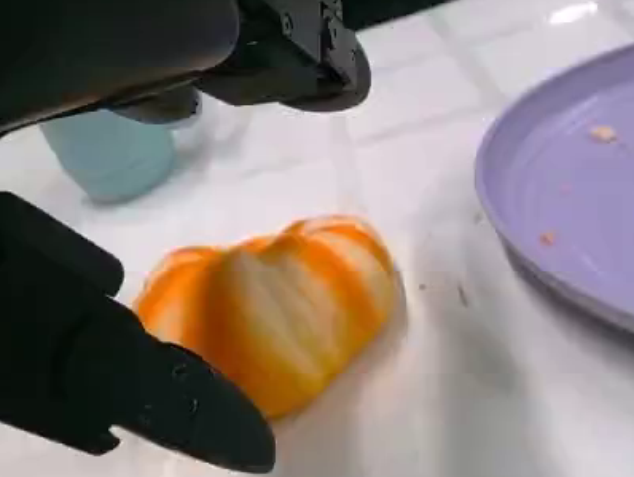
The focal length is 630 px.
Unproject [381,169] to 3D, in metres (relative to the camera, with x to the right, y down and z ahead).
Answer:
(0.033, -0.036, 0.336)

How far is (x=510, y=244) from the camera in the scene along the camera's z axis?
0.230 metres

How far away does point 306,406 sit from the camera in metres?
0.226

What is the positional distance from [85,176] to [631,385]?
1.002 ft

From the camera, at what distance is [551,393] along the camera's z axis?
205 millimetres

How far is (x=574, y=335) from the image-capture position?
220 millimetres

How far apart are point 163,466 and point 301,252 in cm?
9.1

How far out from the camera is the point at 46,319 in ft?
0.289

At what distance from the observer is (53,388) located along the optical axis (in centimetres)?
8.8

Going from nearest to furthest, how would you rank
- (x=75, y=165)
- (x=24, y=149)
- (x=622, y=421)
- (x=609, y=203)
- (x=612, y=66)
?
(x=622, y=421)
(x=609, y=203)
(x=612, y=66)
(x=75, y=165)
(x=24, y=149)

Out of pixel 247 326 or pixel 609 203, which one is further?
pixel 609 203

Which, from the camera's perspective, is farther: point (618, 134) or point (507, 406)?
point (618, 134)

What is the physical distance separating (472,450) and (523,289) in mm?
71

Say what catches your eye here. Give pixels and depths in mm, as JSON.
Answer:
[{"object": "mug", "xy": [115, 157], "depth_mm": 368}, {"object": "plate", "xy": [623, 204], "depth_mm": 260}, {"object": "bread", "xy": [273, 307], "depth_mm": 208}]

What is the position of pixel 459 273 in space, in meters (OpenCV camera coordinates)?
(0.056, 0.014, 0.258)

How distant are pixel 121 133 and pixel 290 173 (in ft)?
0.344

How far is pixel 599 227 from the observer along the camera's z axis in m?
0.254

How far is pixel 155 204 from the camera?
1.229ft
